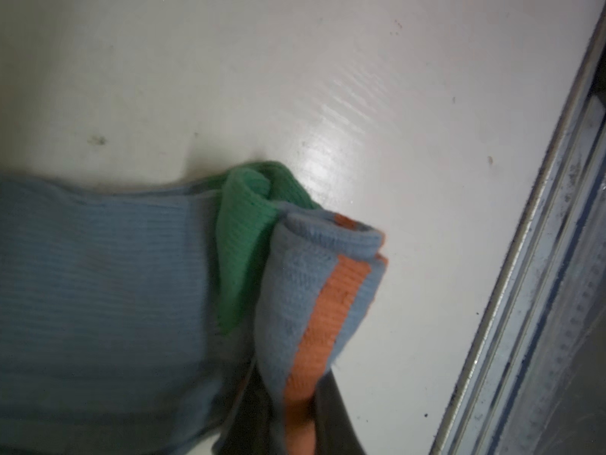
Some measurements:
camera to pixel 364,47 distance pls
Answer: 0.103 m
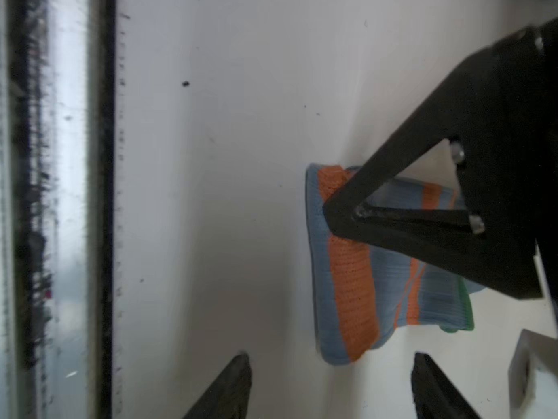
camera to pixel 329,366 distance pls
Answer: 0.157 m
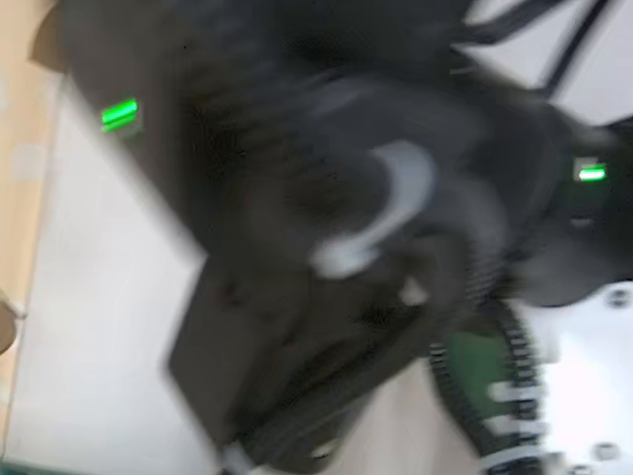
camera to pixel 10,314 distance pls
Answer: 0.663 m
